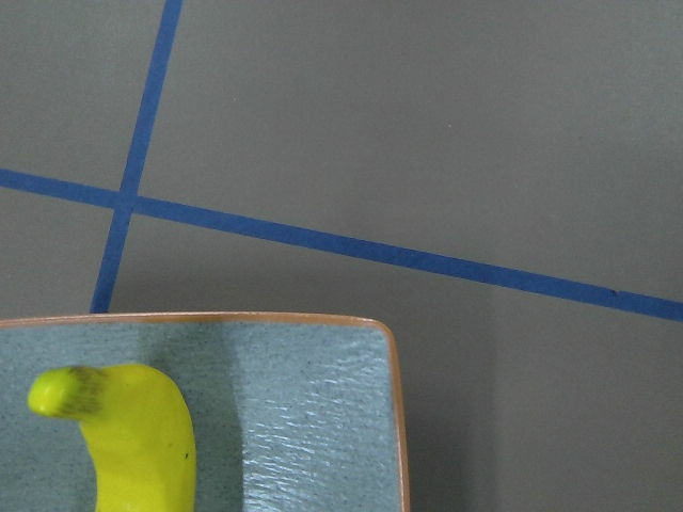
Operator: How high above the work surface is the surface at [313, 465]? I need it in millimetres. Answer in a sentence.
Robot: It's 49 mm up.
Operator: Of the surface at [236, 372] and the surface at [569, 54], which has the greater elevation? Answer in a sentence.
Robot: It's the surface at [236, 372].
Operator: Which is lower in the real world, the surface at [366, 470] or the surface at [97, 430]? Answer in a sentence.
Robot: It's the surface at [366, 470].
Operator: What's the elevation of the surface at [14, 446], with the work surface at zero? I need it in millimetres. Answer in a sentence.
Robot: It's 46 mm up.
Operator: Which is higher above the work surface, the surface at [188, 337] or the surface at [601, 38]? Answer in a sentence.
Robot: It's the surface at [188, 337].
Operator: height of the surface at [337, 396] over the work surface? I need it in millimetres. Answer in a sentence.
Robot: Its height is 57 mm.
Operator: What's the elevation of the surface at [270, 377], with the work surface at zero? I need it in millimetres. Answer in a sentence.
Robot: Its height is 51 mm.
